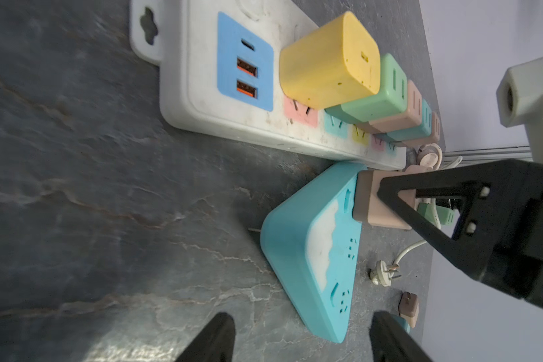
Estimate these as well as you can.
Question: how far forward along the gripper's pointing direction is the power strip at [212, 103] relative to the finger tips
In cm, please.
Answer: The power strip at [212, 103] is 4.2 centimetres ahead.

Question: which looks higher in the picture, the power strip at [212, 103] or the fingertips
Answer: The power strip at [212, 103] is higher in the picture.

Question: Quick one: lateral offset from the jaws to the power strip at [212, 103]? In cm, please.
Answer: It comes to 3.7 centimetres left.

